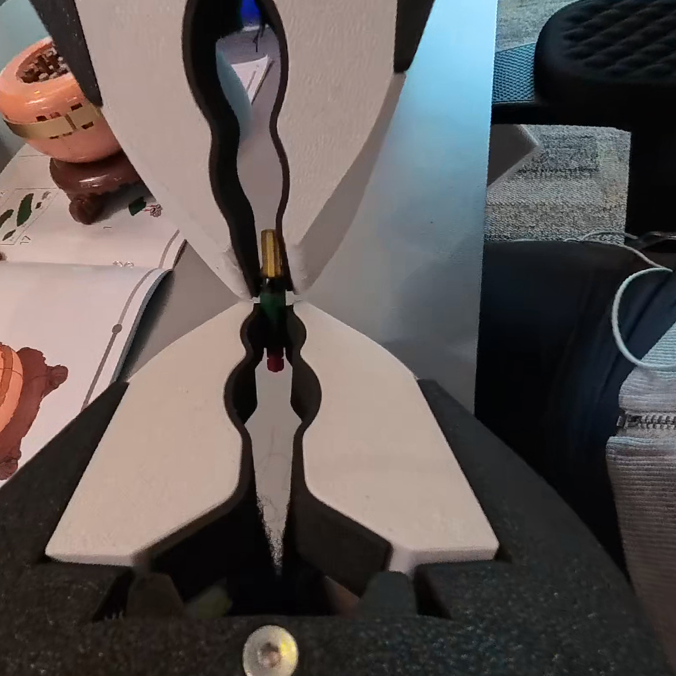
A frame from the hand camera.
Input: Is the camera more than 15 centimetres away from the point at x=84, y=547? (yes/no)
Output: No.
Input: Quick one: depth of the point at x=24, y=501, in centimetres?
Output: 6.5 centimetres.
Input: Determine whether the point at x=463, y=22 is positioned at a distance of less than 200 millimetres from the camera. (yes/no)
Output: No.
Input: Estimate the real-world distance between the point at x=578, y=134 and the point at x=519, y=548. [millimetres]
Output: 1455 millimetres.
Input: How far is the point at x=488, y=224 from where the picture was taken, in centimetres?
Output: 116.6 centimetres.
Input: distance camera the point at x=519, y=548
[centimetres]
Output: 6.8 centimetres.
